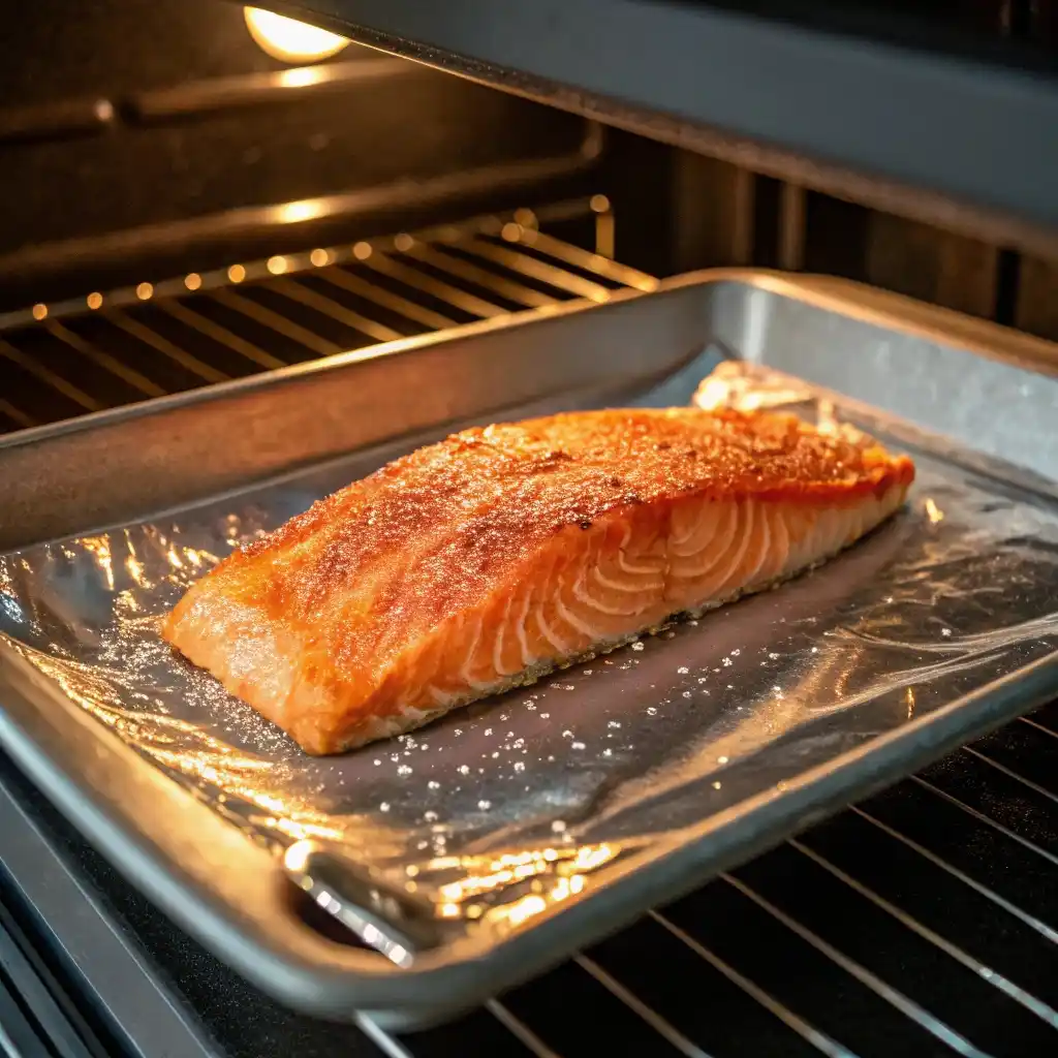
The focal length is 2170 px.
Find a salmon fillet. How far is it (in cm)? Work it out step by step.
Position in the image: (517, 562)
Endpoints: (188, 657), (908, 461)
Apparent span = sqrt((908 - 188)^2 + (657 - 461)^2) = 746 px
Real span ≈ 24.1 cm
Depth = focal length * real span / apparent span = 2170 * 24.1 / 746 = 70.1 cm
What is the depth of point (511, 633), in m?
0.68
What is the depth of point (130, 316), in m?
0.92
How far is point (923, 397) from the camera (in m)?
0.83
